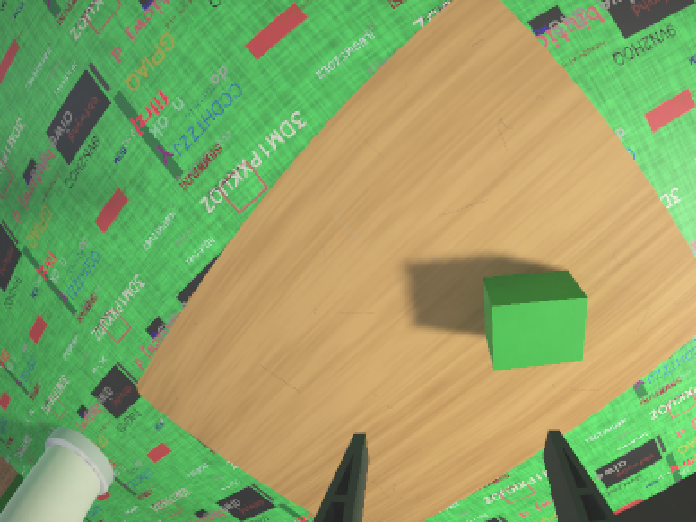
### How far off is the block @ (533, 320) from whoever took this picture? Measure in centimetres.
22.5cm

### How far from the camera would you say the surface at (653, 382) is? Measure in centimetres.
26.9cm

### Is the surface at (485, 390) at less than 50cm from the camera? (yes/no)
yes

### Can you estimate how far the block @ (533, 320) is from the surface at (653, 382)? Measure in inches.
5.9in

